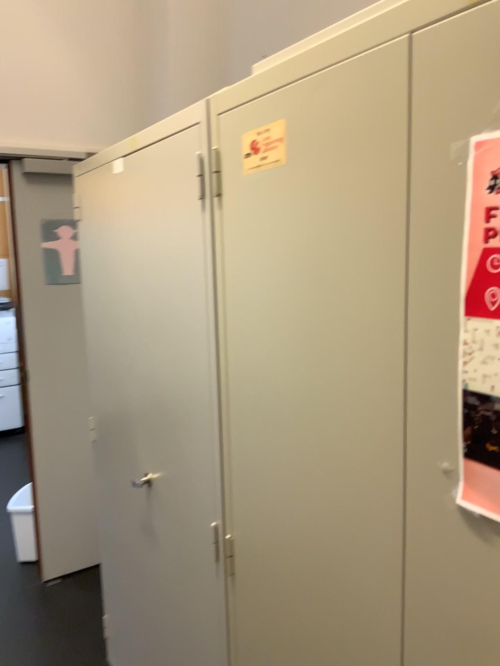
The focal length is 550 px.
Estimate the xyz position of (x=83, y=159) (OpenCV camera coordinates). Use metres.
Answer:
(-0.75, -0.76, 2.52)

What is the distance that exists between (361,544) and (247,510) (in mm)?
331

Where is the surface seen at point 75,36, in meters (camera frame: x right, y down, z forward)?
(-0.79, -1.31, 2.51)

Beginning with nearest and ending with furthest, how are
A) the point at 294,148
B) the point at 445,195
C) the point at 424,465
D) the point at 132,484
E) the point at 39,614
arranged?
the point at 445,195, the point at 424,465, the point at 294,148, the point at 132,484, the point at 39,614

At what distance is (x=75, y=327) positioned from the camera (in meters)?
2.65

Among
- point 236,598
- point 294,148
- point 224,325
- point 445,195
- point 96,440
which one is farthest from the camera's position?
point 96,440

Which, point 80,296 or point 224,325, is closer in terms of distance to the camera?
point 224,325

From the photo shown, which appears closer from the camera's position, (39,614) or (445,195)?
(445,195)

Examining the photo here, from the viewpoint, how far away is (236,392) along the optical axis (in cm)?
109

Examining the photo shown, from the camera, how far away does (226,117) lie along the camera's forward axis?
1014 mm

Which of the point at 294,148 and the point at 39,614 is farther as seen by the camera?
the point at 39,614

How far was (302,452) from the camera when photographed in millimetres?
926

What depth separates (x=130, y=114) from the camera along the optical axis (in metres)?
2.70

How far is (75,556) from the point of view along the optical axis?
9.14 ft

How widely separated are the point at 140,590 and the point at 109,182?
1.25 metres

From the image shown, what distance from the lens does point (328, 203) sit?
31.7 inches

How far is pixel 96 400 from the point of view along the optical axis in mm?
2031

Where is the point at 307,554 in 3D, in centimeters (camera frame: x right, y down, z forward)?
(10, 39, 94)

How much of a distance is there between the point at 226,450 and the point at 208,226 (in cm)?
46

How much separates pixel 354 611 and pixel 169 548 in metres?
0.75

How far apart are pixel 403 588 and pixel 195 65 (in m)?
2.34

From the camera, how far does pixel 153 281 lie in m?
1.39

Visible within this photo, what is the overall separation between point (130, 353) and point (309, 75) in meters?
1.00
